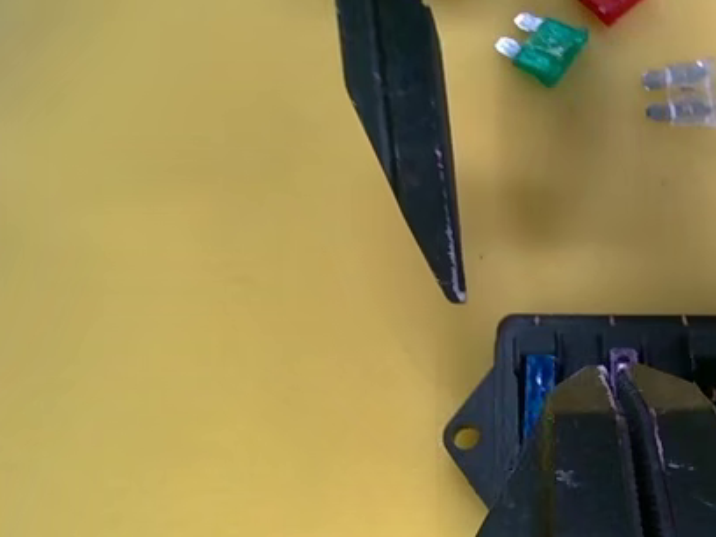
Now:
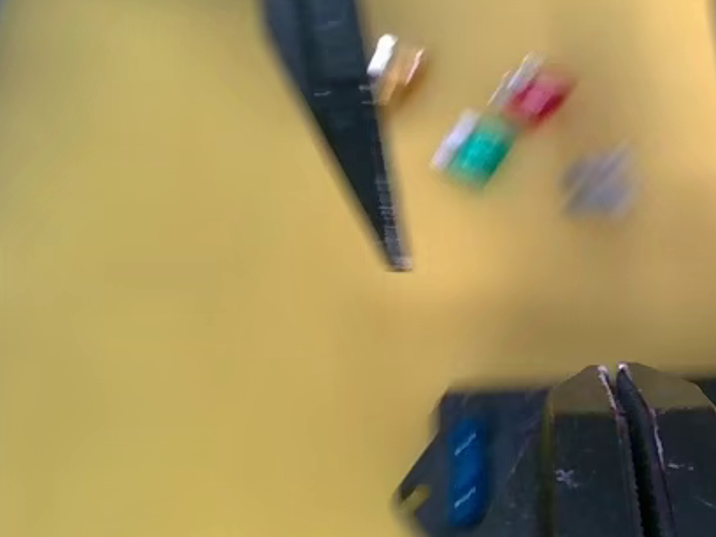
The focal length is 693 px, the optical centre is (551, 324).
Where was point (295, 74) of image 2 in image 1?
moved
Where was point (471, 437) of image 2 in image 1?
[545, 366]
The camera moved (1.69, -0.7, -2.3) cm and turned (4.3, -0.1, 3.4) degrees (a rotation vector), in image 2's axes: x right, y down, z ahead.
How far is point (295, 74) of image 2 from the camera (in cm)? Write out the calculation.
Same point in image 1: it moved, so can't triangulate
Depth by eye ≈ 11.0 cm
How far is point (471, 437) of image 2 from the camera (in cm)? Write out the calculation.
Same point in image 1: (545, 366)
Lens distortion: small
Corrected for the turn = (545, 366) rotated by (-4.3, 0.1, -3.4) degrees = (550, 419)
Parallax in x = 550 - 471 = 79 px
Pixels from centre = 550 - 551 = -1 px
Depth = (focal length · move right - pixels from centre · move ahead) / parallax = (693 · 1.69 - (-1) · (-2.3)) / 79 = (1171.17 - 2.3) / 79 = 1168.87 / 79 = 14.8 cm
